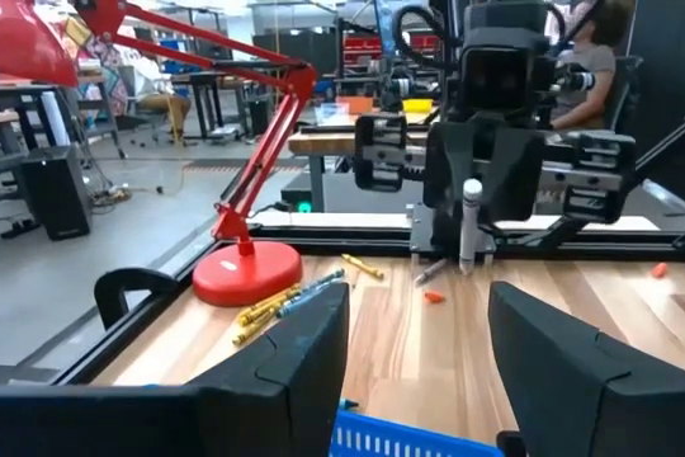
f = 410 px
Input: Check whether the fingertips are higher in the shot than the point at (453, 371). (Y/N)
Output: Y.
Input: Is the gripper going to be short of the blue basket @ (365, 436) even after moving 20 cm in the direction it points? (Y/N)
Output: N
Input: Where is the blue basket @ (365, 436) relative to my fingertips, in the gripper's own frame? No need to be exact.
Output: Go 2 cm to the left, 17 cm down and 12 cm forward.
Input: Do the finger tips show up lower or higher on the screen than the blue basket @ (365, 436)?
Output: In the image, the finger tips appear higher than the blue basket @ (365, 436).
